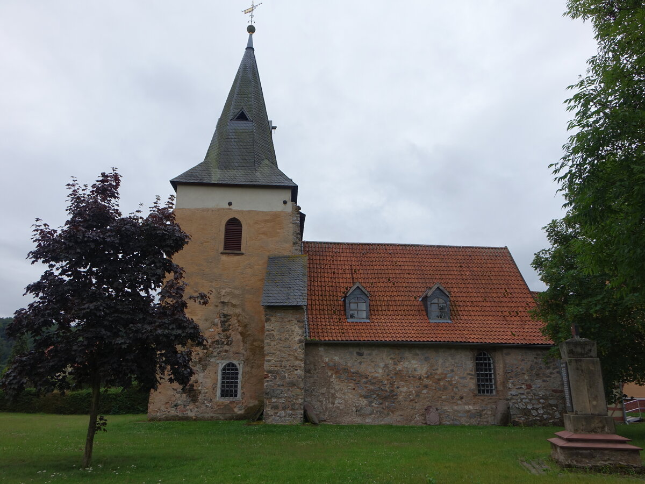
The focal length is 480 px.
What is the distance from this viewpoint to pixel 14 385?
8562mm

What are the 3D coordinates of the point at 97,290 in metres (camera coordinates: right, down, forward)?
(-4.29, 0.93, 9.12)

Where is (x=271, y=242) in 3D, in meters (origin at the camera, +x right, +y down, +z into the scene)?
(-1.98, 0.01, 18.50)

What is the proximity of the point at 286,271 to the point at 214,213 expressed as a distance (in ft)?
12.5

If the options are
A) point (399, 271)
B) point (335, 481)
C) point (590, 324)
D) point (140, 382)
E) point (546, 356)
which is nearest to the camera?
point (335, 481)

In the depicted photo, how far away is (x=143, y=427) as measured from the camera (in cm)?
1515

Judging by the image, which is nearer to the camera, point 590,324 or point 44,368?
point 44,368

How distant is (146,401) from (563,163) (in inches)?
900

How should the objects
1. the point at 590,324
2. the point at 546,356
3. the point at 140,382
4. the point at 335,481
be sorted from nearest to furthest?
the point at 335,481 → the point at 140,382 → the point at 590,324 → the point at 546,356

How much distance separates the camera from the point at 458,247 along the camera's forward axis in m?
21.3

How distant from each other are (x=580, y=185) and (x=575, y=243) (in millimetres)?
1607

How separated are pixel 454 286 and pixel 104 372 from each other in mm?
13778

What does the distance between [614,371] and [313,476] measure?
9.67m

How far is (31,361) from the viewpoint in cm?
884

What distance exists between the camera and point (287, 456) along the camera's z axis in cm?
989

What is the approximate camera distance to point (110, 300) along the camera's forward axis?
30.9 feet

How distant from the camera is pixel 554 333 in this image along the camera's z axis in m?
13.9

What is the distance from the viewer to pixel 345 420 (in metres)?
15.9

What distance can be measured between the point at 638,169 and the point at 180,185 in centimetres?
1534

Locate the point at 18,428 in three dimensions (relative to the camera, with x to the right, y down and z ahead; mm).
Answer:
(-10274, 6313, 16188)

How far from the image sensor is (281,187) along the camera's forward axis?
19.0 m

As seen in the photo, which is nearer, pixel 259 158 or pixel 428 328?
pixel 428 328

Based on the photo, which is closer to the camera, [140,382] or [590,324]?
[140,382]
